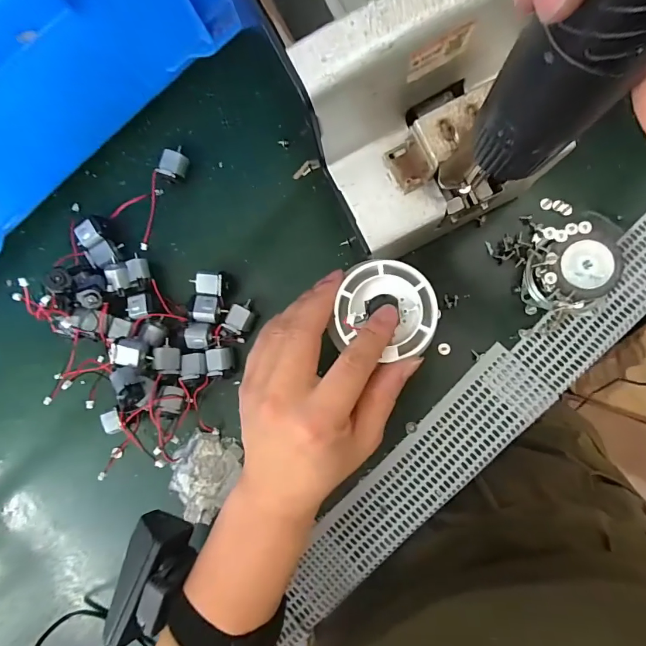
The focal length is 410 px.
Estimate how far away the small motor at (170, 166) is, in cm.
30.9
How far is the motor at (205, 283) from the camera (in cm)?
30.3
